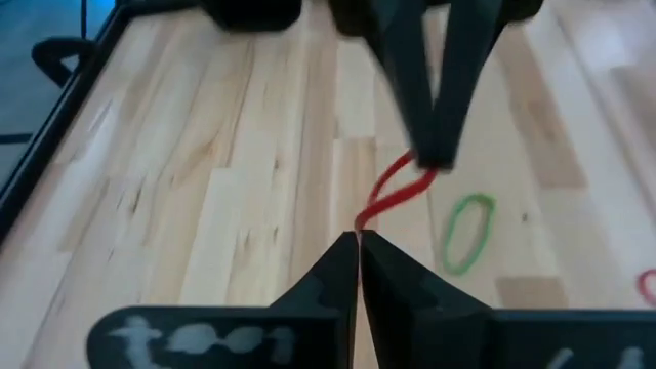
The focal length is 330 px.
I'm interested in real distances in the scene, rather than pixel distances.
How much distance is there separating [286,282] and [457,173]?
0.601 feet

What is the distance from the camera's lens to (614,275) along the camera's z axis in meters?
0.242

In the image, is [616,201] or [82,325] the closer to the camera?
[616,201]

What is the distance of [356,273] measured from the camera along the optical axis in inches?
2.94

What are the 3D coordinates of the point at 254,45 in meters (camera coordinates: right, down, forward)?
(-0.106, -0.200, 0.464)

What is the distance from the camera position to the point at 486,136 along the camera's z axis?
323 millimetres

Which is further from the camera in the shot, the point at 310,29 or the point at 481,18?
the point at 310,29

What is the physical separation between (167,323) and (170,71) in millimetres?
511

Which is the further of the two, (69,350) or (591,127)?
(591,127)

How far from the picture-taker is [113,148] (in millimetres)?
404

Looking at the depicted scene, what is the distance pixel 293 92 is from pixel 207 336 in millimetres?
390

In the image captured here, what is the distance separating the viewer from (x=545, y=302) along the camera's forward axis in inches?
9.47

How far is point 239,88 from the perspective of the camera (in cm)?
42.1

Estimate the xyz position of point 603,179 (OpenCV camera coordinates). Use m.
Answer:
(0.234, -0.007, 0.281)

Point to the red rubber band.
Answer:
[396, 196]

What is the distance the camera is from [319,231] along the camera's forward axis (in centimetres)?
30.1

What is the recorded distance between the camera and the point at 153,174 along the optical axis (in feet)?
1.215

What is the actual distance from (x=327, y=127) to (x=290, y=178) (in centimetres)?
7.3
